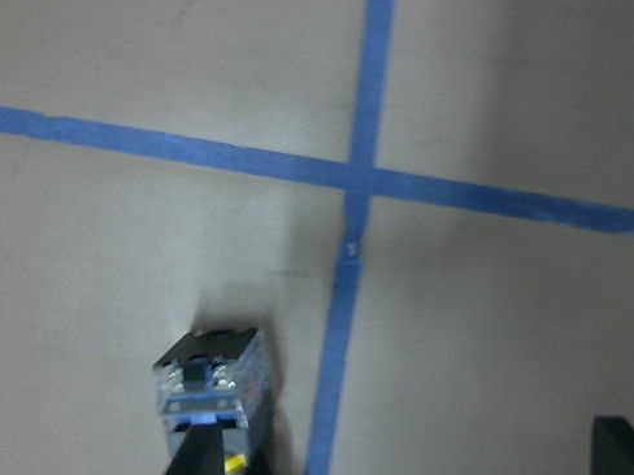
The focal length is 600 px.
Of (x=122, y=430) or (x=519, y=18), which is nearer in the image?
(x=519, y=18)

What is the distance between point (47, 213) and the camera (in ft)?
0.786

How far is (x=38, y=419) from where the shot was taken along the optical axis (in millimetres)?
258

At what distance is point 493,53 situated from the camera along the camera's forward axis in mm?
206

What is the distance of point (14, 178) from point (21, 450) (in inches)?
4.50

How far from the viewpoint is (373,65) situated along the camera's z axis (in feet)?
0.695

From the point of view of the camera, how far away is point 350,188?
0.222 meters

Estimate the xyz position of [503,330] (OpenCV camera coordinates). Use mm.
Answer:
(70, 35, 224)

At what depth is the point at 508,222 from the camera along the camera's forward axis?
0.709 feet

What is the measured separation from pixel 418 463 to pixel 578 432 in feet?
0.206

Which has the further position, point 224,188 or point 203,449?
point 224,188

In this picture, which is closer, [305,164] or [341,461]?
[305,164]

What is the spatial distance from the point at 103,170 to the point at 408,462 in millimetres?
164

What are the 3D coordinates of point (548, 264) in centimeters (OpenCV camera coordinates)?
(8.5, 1.0, 21.7)

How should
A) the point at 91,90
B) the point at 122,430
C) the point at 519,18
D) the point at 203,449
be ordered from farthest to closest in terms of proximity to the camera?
the point at 122,430 → the point at 91,90 → the point at 519,18 → the point at 203,449

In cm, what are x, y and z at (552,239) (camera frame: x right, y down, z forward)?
(8.6, 0.1, 21.5)

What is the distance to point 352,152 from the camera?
219mm

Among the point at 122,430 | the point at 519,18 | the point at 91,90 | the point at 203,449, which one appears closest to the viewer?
the point at 203,449

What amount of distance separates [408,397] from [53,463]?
0.494 feet

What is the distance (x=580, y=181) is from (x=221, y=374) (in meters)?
0.142

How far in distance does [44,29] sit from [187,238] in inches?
3.64

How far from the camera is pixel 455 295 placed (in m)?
0.224

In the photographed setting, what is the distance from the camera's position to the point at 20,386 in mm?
256
